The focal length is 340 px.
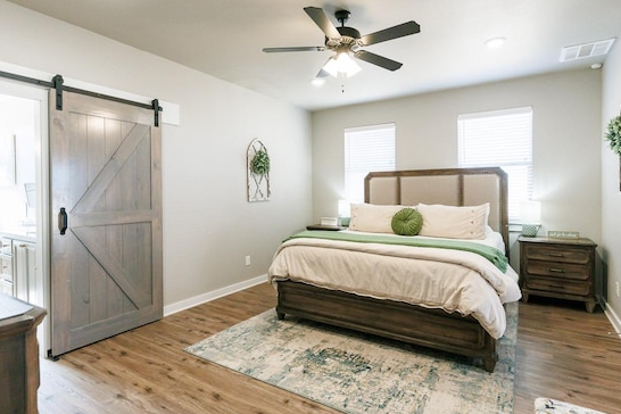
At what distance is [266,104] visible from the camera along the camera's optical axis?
4991 mm

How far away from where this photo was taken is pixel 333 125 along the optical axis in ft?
18.8

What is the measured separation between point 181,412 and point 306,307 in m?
1.41

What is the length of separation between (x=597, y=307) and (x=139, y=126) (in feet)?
17.2

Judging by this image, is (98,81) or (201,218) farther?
(201,218)

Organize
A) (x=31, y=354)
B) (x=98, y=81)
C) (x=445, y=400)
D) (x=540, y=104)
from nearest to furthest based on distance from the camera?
1. (x=31, y=354)
2. (x=445, y=400)
3. (x=98, y=81)
4. (x=540, y=104)

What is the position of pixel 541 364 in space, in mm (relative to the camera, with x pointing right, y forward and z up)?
(1760, 2475, -1193)

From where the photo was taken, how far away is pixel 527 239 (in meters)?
3.77

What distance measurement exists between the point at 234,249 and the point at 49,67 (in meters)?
2.68

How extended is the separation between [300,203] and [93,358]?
11.7 ft

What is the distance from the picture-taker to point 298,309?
132 inches

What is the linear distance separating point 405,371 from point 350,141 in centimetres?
389

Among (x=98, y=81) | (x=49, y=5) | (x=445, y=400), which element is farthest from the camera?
(x=98, y=81)

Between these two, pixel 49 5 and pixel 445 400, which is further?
pixel 49 5

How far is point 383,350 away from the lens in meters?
2.77

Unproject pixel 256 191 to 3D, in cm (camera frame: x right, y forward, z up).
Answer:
(-76, 487, 23)

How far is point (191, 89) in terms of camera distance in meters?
3.93

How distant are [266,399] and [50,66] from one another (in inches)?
121

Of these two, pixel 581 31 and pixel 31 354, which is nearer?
pixel 31 354

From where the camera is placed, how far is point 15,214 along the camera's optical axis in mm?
4515

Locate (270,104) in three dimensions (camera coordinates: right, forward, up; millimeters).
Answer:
(-595, 5054, 1559)

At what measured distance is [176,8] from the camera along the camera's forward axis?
8.66 ft

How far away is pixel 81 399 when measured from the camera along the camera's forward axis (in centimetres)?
230
